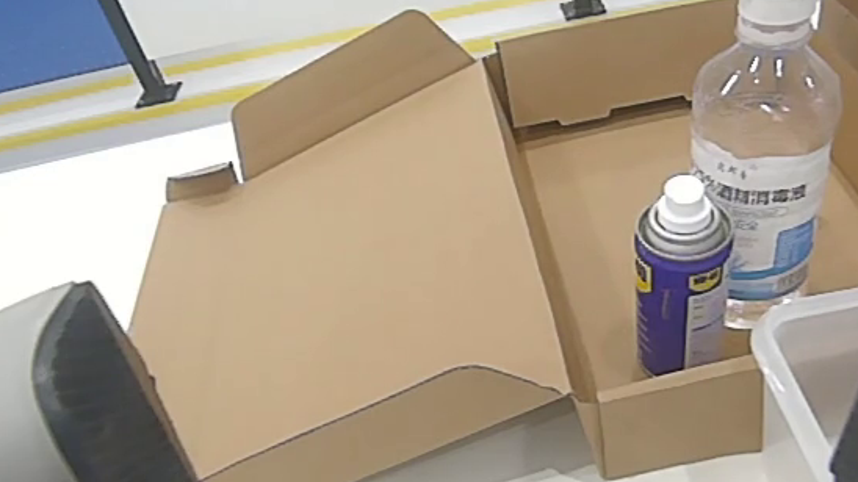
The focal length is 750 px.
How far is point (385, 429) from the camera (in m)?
0.341
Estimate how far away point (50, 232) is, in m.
0.584
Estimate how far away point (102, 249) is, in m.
0.554
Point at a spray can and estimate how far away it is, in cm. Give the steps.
Location: (681, 271)
Opposite edges: (634, 276), (725, 276)
Size in pixels = 725 - 634 = 91 px
Physical size ~ 4.1 cm
Depth = focal length * physical size / size in pixels = 750 * 4.1 / 91 = 33.8 cm
